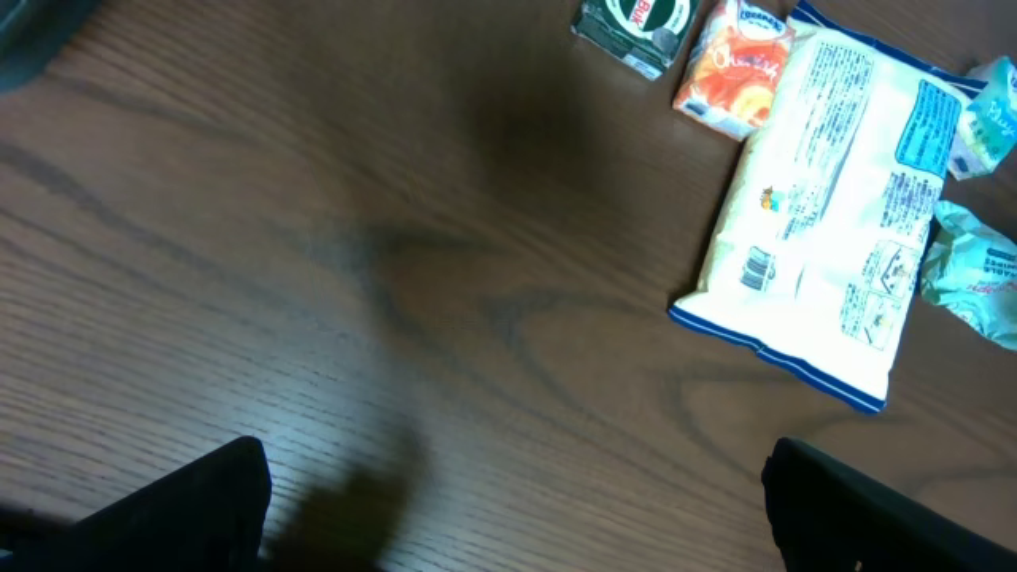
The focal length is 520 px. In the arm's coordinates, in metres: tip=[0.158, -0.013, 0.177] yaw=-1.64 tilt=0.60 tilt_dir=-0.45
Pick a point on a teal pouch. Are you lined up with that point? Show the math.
Teal pouch: at (970, 269)
Going straight down, the gripper lands at: (422, 380)
Error right in the image ~ 0.341 m
Error up in the image ~ 0.069 m
Image right, in the arm's axes = (cos(yaw), sin(yaw)) = (cos(-1.64), sin(-1.64)) = (-0.069, -0.998)
Image up, in the arm's axes = (-sin(yaw), cos(yaw)) = (0.998, -0.069)
Move = error right * image right + error up * image up = 0.341 * (-0.069, -0.998) + 0.069 * (0.998, -0.069) = (0.045, -0.345) m
Target = tip + move = (0.158, -0.013) + (0.045, -0.345) = (0.203, -0.358) m
Distance to move = sqrt(0.045**2 + (-0.345)**2) = 0.348 m
Lined up (within 0.02 m)? 0.348 >= 0.02, so no
